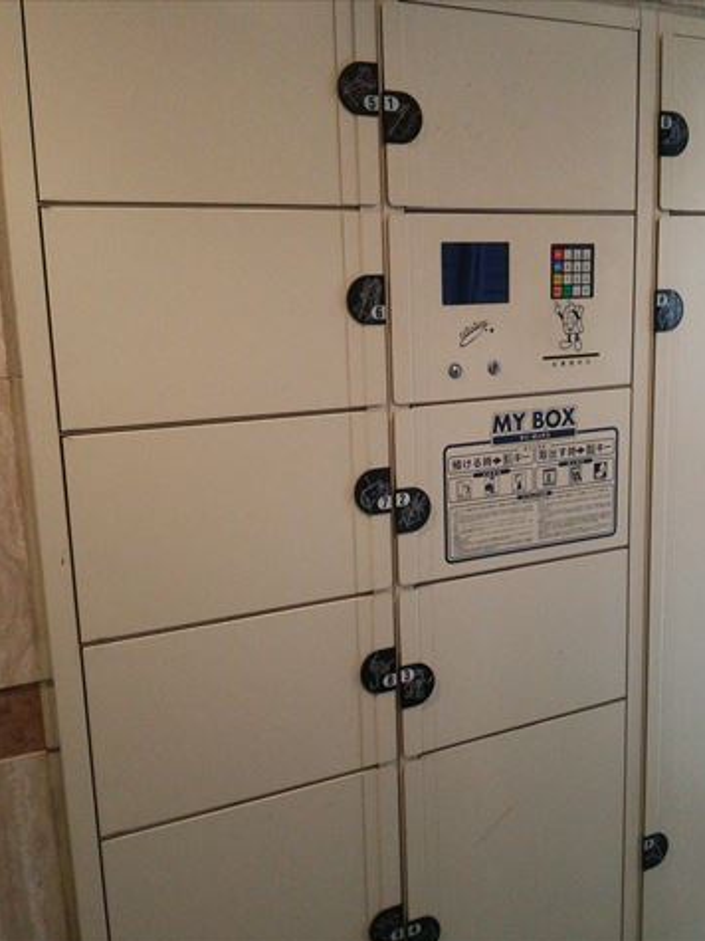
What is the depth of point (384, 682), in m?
1.641
